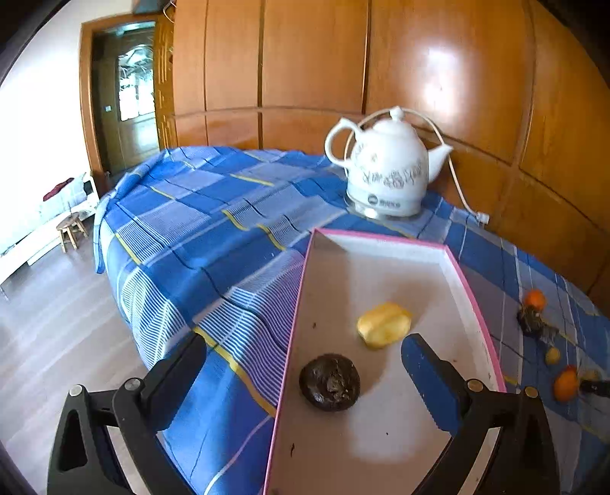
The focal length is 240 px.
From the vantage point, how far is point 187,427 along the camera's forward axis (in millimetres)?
134

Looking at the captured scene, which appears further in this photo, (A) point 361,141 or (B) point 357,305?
(A) point 361,141

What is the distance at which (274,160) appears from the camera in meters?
0.649

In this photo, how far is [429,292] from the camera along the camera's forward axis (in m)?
0.250

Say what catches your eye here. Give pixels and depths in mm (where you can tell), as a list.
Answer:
- doorway [130,103]
- white ceramic kettle [385,168]: 333 mm
- wooden panelled wall [313,57]
- floor [57,335]
- small wooden stool [66,227]
- blue checked cloth [214,229]: 327 mm

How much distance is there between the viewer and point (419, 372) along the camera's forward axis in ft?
0.280

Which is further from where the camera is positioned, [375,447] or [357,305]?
[357,305]

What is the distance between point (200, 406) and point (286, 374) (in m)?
0.079

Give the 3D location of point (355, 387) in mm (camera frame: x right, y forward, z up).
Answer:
(37, 149, -86)

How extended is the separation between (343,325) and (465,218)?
0.423 m

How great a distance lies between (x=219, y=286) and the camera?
0.801 ft

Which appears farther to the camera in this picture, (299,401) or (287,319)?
(287,319)

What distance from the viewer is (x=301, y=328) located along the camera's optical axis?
0.687ft

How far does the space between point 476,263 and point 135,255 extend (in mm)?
536

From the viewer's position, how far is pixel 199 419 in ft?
0.450

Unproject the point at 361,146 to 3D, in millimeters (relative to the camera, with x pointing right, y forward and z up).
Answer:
(100, 354, 203)

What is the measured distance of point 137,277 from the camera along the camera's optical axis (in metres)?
0.249

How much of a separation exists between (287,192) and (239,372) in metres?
0.341
